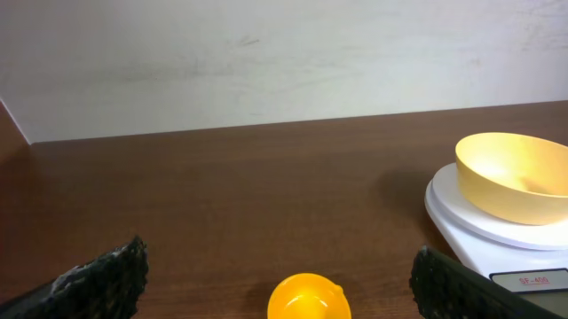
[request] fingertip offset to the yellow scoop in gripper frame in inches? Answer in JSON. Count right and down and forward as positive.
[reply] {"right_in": 0.9, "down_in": 5.4, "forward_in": 3.7}
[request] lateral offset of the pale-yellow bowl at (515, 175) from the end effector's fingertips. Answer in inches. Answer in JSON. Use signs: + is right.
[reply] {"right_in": 10.4}
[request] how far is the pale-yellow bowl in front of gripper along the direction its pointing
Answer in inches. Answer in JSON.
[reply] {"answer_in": 8.5}
